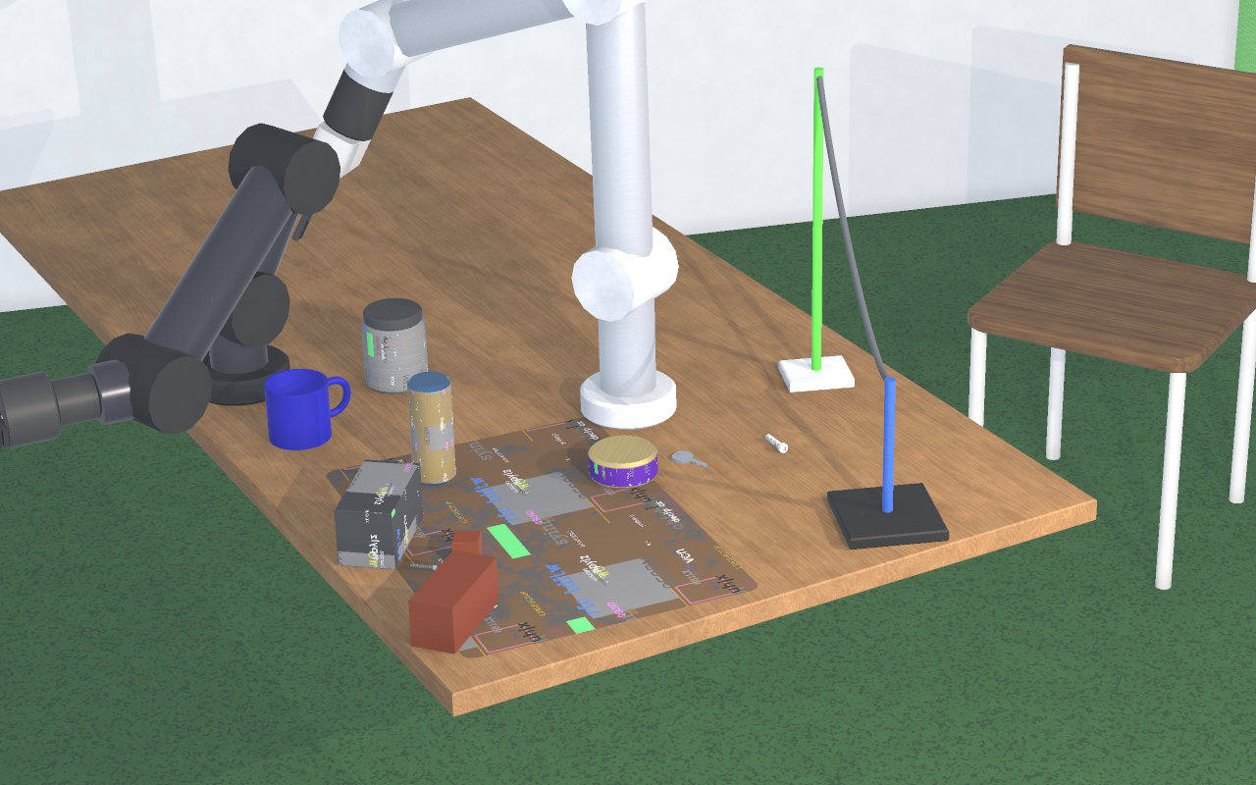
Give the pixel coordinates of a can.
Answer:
[623, 462]

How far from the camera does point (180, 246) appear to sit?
13.320 ft

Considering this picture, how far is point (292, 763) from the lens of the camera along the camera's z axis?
4.476 meters

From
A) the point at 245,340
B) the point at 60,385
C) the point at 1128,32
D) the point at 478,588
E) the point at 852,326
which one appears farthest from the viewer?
the point at 1128,32

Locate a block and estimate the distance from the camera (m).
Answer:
(453, 601), 2.969 m

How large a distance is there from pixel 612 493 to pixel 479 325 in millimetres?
543

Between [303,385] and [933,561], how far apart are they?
0.855m

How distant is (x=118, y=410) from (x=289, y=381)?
0.257m

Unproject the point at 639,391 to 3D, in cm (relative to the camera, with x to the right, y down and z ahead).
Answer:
(1.4, -0.2, 347.6)

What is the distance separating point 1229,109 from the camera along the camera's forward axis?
4.929 m

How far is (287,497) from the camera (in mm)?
3326

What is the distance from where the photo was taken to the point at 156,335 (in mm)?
3353

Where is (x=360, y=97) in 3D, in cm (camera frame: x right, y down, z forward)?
(-35.6, -39.2, 362.4)

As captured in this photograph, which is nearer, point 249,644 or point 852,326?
point 249,644

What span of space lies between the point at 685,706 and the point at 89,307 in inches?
51.62

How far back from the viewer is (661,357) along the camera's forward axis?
3667 millimetres

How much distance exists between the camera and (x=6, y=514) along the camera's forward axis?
17.354 feet

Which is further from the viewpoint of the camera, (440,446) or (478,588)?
(440,446)

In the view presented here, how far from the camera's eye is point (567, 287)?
3.891m
